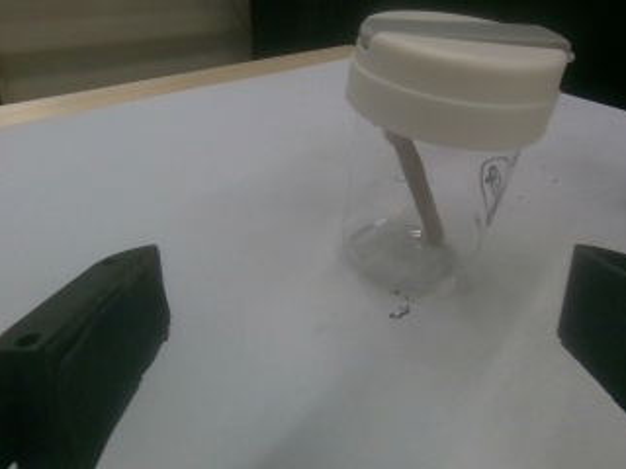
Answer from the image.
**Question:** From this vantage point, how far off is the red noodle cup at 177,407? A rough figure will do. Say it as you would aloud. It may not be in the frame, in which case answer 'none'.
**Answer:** none

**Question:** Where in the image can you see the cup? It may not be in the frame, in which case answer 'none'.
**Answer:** 447,165

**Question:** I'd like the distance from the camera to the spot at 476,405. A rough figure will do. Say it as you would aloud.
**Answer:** Seventeen centimetres.

